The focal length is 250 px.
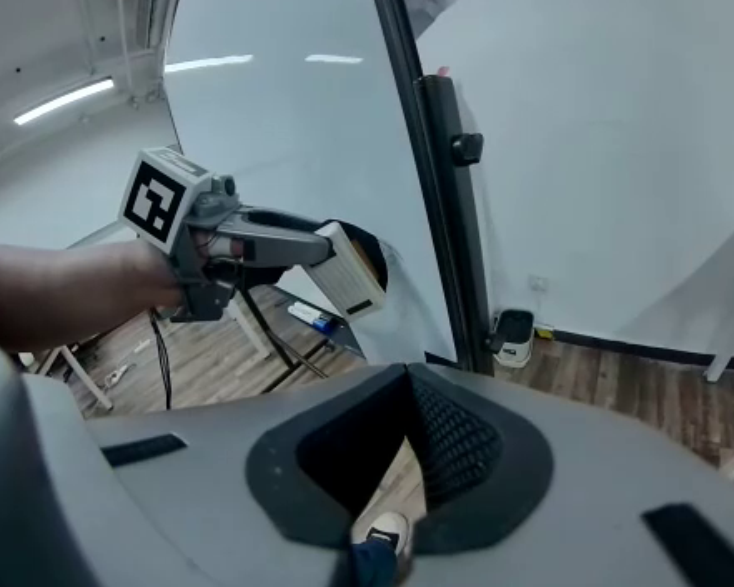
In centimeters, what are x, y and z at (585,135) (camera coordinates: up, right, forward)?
(53.0, 76.1, 56.4)

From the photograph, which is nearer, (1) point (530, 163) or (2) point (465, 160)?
(2) point (465, 160)

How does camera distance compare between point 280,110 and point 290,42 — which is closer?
point 290,42

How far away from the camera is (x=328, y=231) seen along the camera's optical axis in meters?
0.238

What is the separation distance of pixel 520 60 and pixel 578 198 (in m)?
0.579

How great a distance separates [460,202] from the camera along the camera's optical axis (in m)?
0.174

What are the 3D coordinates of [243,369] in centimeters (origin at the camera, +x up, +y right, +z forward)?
(-57.9, -90.6, 181.0)

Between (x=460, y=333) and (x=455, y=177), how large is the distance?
17.8cm

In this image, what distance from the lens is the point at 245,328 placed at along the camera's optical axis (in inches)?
67.87

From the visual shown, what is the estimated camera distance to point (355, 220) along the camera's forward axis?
294 mm

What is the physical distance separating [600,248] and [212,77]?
137.8 cm

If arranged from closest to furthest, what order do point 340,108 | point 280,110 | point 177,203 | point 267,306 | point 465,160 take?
point 465,160
point 177,203
point 340,108
point 280,110
point 267,306

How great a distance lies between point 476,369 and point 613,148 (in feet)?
3.098

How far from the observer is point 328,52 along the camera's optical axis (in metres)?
0.175

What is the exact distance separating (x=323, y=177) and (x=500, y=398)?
29.7cm

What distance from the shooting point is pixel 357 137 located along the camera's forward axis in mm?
218

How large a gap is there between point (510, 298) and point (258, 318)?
135.7 cm

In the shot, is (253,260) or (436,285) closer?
(253,260)

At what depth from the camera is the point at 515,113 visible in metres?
0.685

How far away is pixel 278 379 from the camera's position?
1.546m

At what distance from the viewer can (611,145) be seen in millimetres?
518

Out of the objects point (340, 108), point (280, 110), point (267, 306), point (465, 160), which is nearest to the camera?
point (465, 160)

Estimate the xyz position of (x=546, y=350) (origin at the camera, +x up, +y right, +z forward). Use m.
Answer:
(-0.331, 0.913, 1.116)
